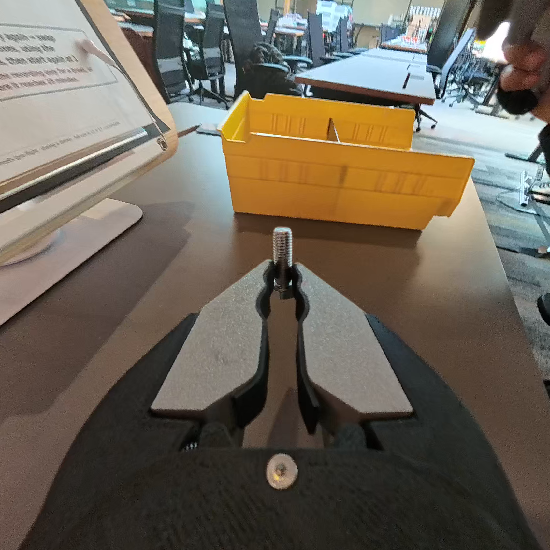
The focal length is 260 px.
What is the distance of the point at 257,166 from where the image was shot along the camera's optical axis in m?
0.310

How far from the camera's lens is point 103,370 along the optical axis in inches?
7.59

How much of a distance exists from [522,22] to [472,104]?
6.317 m

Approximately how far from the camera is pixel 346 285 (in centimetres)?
27.4

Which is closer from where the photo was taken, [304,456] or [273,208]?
[304,456]

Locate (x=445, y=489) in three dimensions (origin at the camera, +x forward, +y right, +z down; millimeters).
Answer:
(45, 31, 39)

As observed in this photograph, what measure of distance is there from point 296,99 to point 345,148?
21.4 cm

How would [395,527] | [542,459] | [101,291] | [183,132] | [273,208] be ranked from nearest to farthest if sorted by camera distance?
[395,527], [542,459], [101,291], [273,208], [183,132]

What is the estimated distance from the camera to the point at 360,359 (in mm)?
76

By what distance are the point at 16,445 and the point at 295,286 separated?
192 millimetres

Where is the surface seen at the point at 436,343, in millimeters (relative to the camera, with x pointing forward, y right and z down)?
(226, 145, 62)

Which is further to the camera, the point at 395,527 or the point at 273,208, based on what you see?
the point at 273,208

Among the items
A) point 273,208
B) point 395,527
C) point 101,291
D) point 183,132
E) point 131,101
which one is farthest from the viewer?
point 183,132

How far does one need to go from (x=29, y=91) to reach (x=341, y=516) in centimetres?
29.5

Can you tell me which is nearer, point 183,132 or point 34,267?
point 34,267

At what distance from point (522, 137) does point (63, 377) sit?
558.9cm

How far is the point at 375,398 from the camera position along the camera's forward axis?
0.064 meters

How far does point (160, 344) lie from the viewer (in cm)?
8.3

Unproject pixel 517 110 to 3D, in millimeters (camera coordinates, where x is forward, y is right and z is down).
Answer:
(276, 256, -172)

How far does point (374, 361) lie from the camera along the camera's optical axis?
2.94 inches

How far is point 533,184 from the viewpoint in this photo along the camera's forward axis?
2.267 metres

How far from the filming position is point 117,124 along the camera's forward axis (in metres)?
0.256

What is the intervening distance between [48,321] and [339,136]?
47.2 cm
